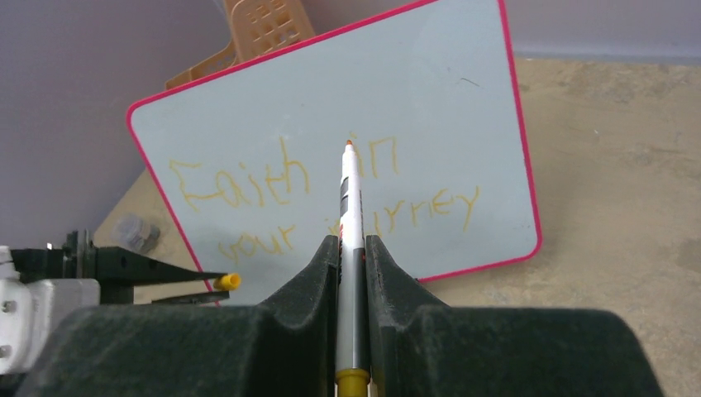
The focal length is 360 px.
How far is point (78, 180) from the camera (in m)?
0.708
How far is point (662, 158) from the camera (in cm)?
45.2
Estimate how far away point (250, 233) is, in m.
0.441
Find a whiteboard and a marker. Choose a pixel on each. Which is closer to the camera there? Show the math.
Whiteboard: pixel (398, 83), depth ≈ 36.4 cm
Marker: pixel (351, 326), depth ≈ 10.2 cm
Depths: 10.2 < 36.4
Answer: marker
